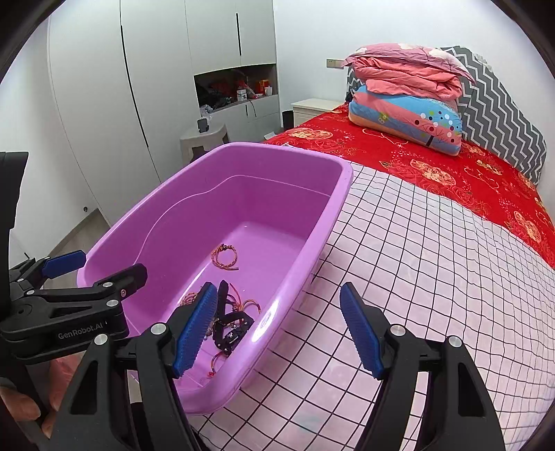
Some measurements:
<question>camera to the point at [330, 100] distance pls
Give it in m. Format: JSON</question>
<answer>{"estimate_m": 1.760}</answer>
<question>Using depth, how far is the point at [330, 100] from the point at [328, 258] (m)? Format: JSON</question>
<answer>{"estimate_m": 1.987}</answer>
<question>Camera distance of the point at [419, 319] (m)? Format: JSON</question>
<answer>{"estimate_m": 0.300}</answer>
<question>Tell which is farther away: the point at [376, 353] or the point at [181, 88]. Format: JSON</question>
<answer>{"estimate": "point at [181, 88]"}</answer>
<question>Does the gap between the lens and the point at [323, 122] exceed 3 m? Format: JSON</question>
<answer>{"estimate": false}</answer>
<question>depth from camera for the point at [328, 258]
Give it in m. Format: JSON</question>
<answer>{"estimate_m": 0.404}</answer>
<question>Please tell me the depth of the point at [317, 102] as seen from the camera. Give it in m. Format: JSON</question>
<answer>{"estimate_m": 1.645}</answer>
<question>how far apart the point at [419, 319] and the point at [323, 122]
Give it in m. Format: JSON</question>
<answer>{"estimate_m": 1.070}</answer>
